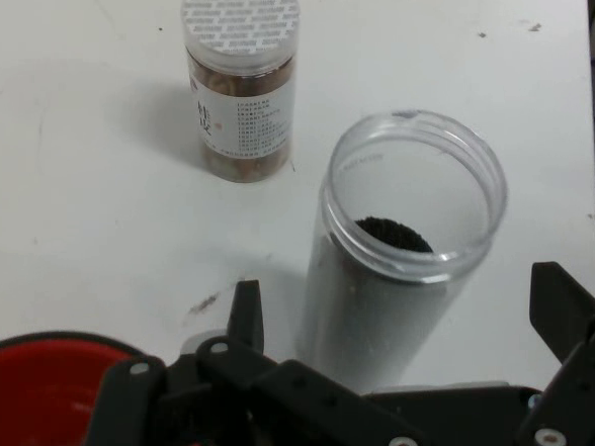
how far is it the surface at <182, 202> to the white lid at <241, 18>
About 13.1 centimeters
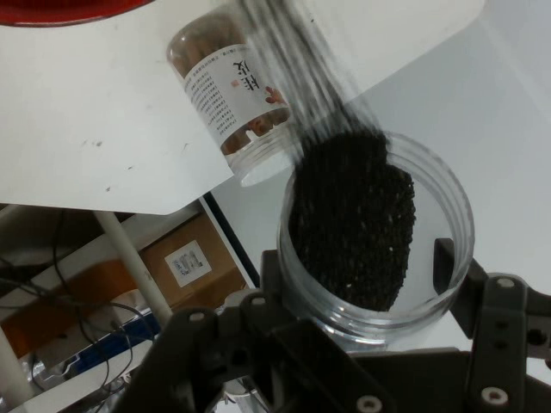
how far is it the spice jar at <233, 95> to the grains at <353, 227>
About 21.7 centimeters
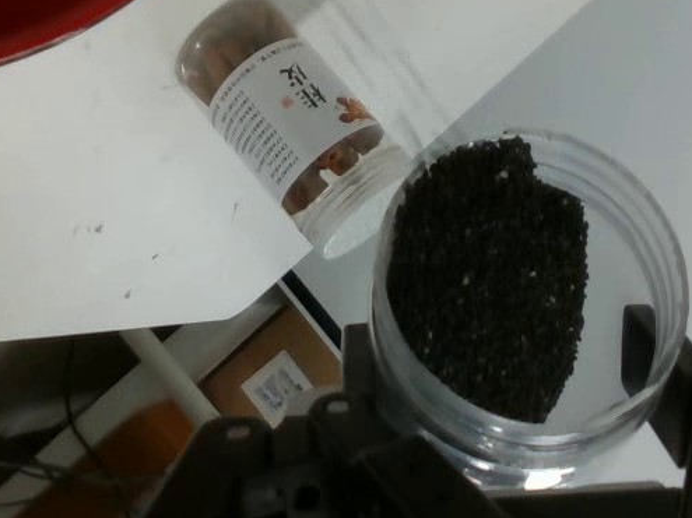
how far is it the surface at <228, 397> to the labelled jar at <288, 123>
About 115.1 centimeters
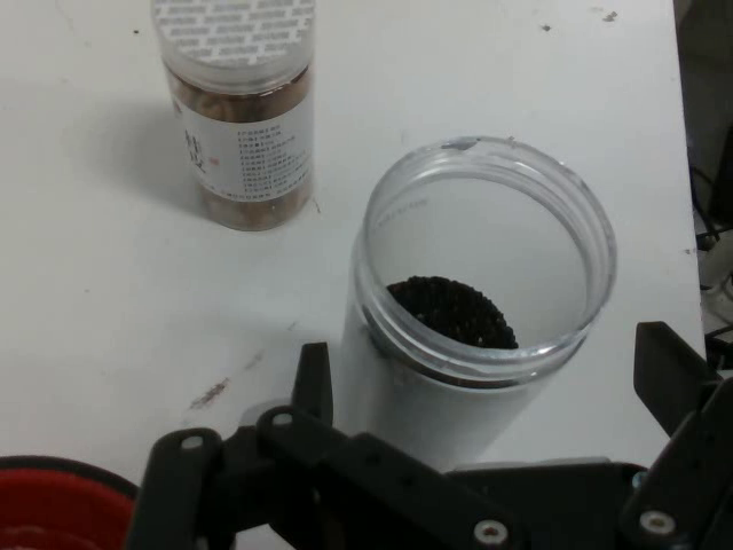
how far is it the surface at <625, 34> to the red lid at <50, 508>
About 41.8 centimeters
